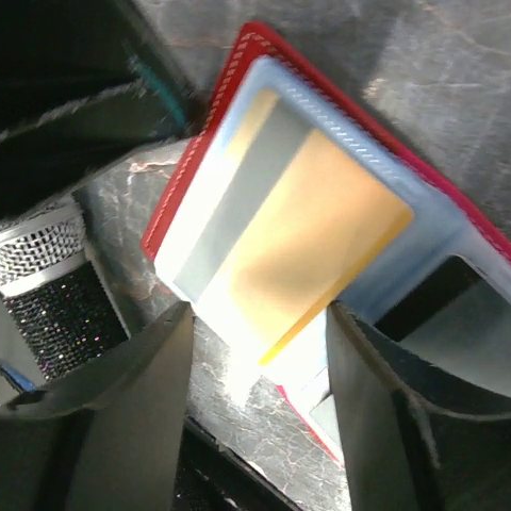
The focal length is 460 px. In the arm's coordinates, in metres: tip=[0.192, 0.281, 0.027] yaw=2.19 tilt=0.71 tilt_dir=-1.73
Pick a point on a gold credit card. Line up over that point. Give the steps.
Gold credit card: at (315, 235)
Going straight down, the gripper lands at: (272, 300)
Error right in the image ≈ 0.016 m
Error up in the image ≈ 0.026 m
Image right, in the arm's axes = (cos(yaw), sin(yaw)) = (cos(2.19), sin(2.19)) = (-0.580, 0.814)
Image up, in the arm's axes = (-sin(yaw), cos(yaw)) = (-0.814, -0.580)
Move = error right × image right + error up × image up = 0.016 × (-0.580, 0.814) + 0.026 × (-0.814, -0.580) = (-0.030, -0.002) m
Target = tip + move = (0.192, 0.281) + (-0.030, -0.002) = (0.162, 0.279) m
Distance to move = √((-0.030)² + (-0.002)²) = 0.030 m
Lined up before the move (within 0.02 m)? 0.030 ≥ 0.02, so no
